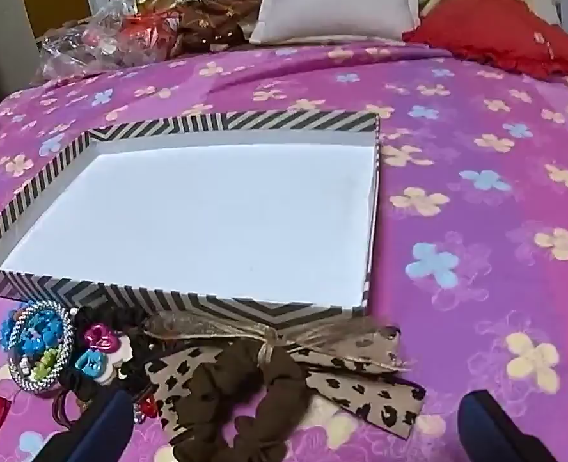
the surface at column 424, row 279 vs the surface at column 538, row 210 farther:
The surface at column 538, row 210
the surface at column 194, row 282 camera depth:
0.250 m
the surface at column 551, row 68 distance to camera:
0.511 m
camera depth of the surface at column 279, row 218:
0.290 m
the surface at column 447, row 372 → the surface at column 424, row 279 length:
0.065 m
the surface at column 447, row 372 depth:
0.178 m
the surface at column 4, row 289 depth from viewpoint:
0.252 m
